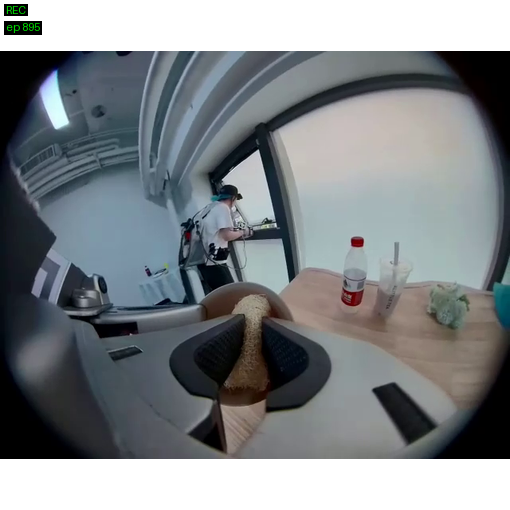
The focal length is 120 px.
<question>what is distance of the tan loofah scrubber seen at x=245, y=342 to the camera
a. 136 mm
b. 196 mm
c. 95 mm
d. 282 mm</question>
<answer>c</answer>
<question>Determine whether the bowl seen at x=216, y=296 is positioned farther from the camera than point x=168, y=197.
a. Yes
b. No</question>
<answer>b</answer>
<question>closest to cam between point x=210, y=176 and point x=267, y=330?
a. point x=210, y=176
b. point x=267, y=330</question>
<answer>b</answer>
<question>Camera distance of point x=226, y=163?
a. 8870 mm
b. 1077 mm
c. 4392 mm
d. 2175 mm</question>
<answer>b</answer>
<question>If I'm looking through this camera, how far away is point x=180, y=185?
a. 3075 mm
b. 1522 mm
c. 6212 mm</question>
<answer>b</answer>
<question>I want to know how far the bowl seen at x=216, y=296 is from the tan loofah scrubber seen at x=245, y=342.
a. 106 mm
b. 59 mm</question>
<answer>b</answer>
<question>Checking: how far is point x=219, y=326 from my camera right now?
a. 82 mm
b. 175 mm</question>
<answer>a</answer>
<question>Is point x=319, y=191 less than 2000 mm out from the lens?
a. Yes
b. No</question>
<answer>a</answer>
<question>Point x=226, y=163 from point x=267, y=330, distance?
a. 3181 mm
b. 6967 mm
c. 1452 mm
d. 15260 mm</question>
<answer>c</answer>
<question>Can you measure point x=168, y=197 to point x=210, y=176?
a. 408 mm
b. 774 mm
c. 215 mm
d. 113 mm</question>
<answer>b</answer>
